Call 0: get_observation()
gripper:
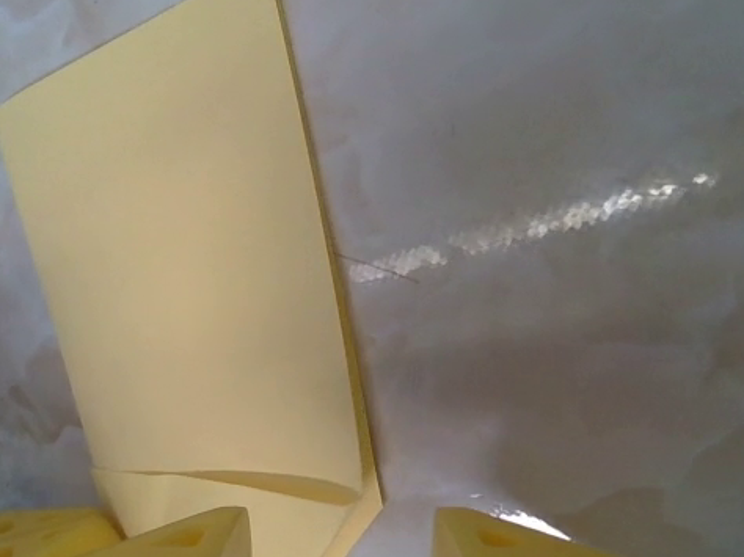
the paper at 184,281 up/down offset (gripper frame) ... up: 0.7 inches
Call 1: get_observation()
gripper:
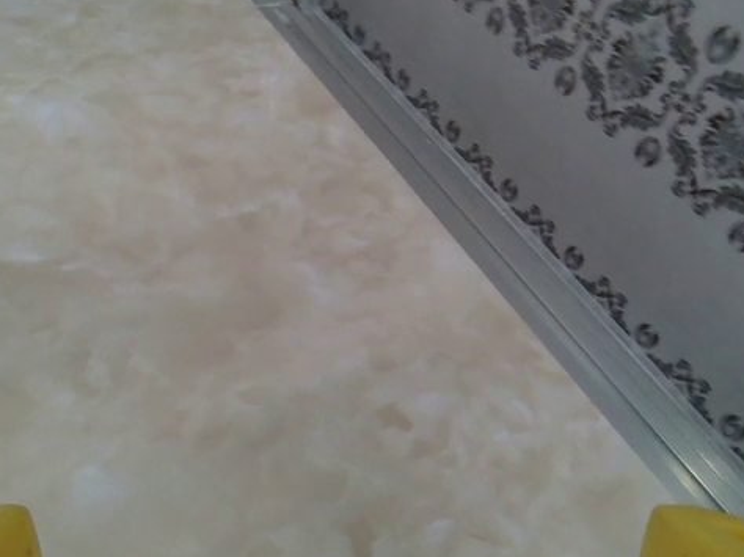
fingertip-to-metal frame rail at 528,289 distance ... 8.8 inches
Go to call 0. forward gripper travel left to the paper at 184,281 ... 2.1 inches
